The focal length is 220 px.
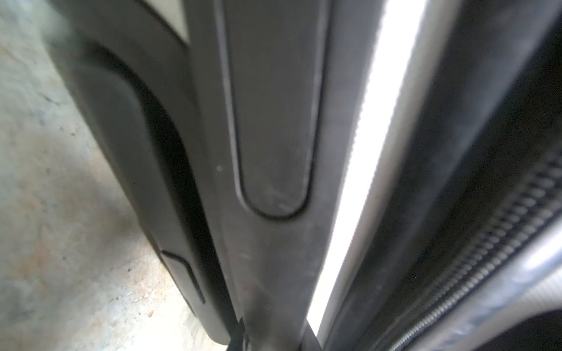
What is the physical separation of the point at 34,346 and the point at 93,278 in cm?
2.1

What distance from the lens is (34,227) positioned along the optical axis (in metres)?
0.057

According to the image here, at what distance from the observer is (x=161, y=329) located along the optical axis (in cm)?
11.4

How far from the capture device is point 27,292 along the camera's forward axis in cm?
5.5

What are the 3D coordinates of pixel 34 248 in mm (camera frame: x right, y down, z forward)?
(-68, 19, 57)

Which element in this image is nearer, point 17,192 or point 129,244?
point 17,192

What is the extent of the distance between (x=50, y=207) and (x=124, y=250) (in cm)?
3.4

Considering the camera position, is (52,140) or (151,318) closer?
(52,140)

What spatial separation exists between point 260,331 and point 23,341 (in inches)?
2.59

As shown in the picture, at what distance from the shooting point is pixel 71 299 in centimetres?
6.7

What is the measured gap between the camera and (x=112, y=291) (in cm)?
8.2

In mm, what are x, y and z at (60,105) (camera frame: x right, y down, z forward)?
(-63, -18, 62)

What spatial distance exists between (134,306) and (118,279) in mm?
19

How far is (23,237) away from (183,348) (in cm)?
12.5

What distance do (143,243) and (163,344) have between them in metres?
0.064

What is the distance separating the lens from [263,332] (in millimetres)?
63

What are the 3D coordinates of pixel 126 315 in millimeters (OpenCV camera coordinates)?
(-67, 57, 90)

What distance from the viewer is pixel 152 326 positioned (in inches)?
4.18

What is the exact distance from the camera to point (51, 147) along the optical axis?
0.060m

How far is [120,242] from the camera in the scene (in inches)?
3.35
